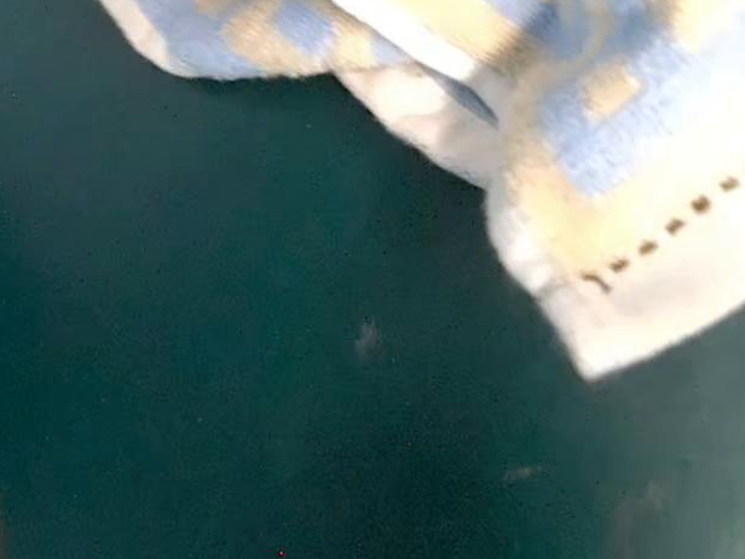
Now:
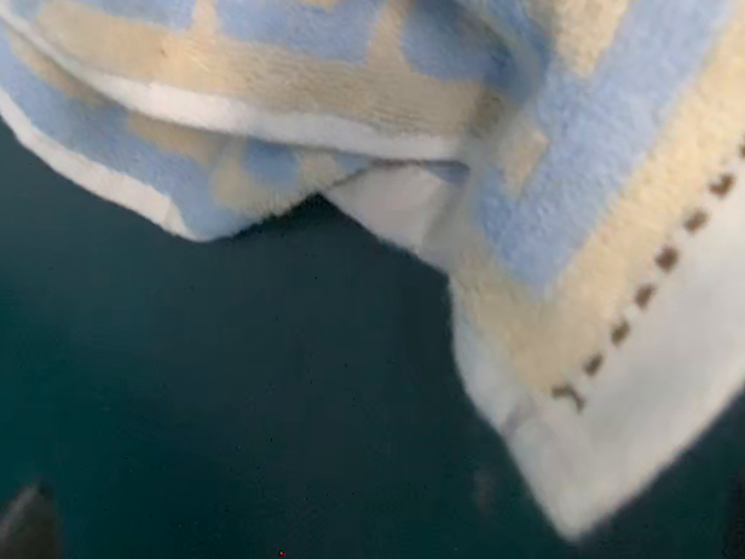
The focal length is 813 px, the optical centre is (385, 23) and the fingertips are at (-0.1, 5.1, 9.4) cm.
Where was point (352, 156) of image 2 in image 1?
[391, 49]
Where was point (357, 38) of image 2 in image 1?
out of view
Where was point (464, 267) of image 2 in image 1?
[523, 165]
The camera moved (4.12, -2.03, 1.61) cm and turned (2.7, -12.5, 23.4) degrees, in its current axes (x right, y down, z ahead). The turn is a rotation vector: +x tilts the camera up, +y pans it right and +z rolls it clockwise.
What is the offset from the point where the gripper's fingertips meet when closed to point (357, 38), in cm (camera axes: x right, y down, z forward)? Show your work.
In image 1: out of view, so can't triangulate
Estimated depth ≈ 15.0 cm
Right of the camera = (x - centre x) · depth / focal length = (357 - 385) · 15.0 / 813 = -0.5 cm
Down from the camera = (y - centre y) · depth / focal length = (38 - 23) · 15.0 / 813 = 0.3 cm
From the fingertips = (right, down, depth) - fingertips = (-0.5, 0.3, 15.0) - (-0.1, 5.1, 9.4) = (-0.4, -4.8, 5.6) cm
Between the fingers? no
